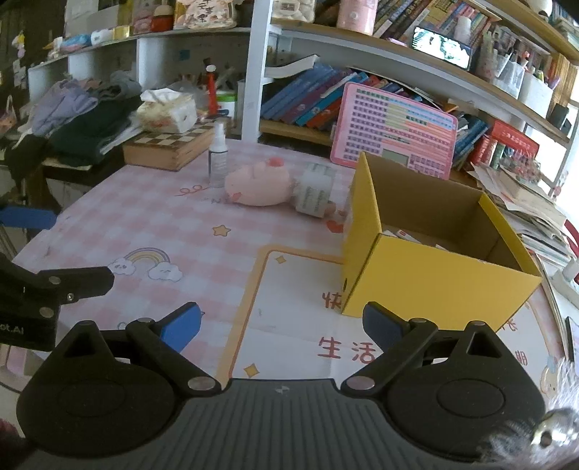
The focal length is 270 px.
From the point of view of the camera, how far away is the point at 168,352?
0.067m

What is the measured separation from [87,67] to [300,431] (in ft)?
4.237

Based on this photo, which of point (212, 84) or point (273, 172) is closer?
point (273, 172)

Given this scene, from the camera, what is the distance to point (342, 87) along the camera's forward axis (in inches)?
23.88

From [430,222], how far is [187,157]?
486 millimetres

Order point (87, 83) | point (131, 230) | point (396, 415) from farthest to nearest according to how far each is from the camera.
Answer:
point (87, 83) > point (131, 230) > point (396, 415)

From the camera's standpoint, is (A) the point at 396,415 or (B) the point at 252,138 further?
(B) the point at 252,138

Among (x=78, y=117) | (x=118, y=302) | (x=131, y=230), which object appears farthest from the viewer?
(x=78, y=117)

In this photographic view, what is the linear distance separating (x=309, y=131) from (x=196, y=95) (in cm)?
32.7

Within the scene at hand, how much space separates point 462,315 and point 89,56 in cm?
138.0

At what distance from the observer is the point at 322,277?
0.333 m

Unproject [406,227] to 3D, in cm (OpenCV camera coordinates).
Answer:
(22.1, -2.3, 43.8)

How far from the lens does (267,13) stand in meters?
0.454

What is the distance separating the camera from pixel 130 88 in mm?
543

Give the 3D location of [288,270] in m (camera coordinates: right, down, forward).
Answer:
(0.011, 0.037, 0.336)

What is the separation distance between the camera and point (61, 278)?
4.09 inches

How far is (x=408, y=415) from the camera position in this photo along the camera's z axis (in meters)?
0.041

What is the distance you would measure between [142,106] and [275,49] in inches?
18.80

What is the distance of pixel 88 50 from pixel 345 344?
1.277 meters

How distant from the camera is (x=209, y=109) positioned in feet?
2.137

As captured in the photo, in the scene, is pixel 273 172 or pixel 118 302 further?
pixel 273 172

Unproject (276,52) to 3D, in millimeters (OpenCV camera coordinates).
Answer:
(-12, -614, 723)

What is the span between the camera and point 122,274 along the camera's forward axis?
0.956ft
